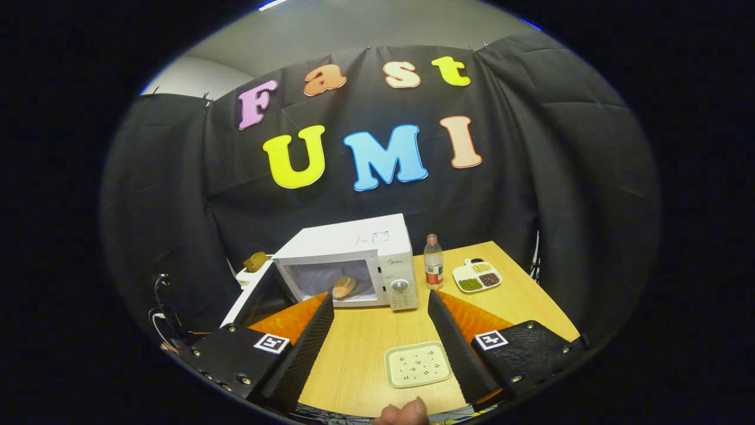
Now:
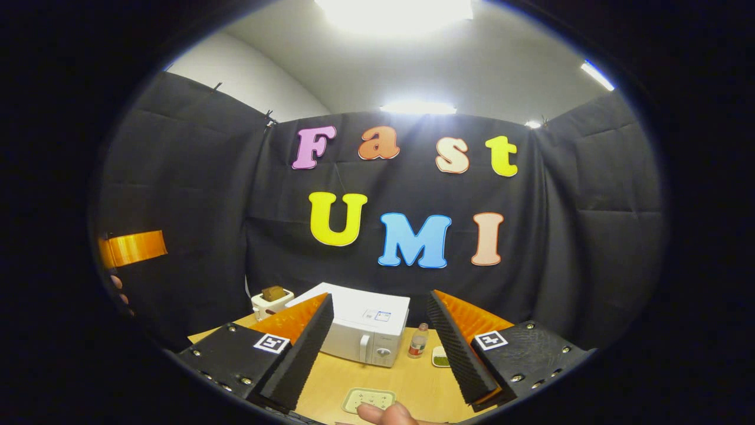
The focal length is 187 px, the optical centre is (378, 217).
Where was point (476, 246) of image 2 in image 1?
[452, 149]
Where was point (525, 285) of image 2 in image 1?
[516, 186]
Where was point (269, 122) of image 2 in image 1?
[207, 103]
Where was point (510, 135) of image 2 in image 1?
[454, 55]
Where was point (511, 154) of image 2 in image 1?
[459, 69]
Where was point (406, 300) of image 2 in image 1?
[399, 216]
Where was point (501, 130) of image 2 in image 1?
[444, 52]
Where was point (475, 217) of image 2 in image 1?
[442, 122]
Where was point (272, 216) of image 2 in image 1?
[232, 183]
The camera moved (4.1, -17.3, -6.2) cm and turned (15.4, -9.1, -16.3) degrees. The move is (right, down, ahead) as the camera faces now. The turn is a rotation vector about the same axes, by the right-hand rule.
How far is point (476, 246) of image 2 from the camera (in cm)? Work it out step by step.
Match in image 1: (452, 149)
Lens distortion: too large to triangulate
Depth ~ 79.8 cm
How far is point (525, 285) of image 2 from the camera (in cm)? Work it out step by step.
Match in image 1: (516, 186)
Lens distortion: too large to triangulate
Depth ~ 67.4 cm
